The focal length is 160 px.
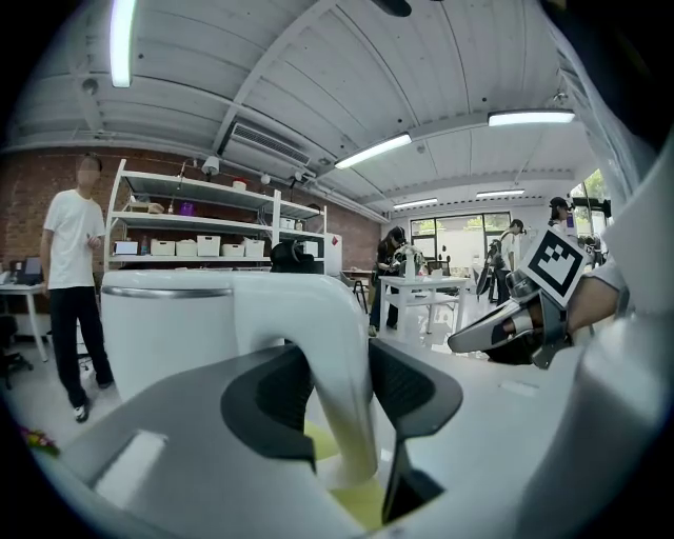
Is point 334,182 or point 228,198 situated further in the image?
point 334,182

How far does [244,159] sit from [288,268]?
2125 mm

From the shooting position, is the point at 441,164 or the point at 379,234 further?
the point at 379,234

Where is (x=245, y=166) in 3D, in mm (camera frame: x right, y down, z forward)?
(-1433, -1541, 2003)

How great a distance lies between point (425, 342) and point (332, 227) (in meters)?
2.967

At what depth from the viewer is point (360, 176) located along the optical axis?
9.881 feet

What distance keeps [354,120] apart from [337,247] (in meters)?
2.037

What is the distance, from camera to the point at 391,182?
128.39 inches

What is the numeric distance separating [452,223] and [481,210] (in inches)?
38.88

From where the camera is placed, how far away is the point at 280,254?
1074mm

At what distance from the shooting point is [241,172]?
2.075 meters

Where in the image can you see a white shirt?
(73, 274)

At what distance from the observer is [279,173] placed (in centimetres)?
242.1

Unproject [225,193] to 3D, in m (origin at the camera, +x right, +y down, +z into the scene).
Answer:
(-1.349, -0.878, 1.560)

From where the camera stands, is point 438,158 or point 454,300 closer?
point 454,300

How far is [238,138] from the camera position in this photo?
4.848 ft

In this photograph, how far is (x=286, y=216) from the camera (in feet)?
8.831

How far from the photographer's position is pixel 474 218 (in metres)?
3.688
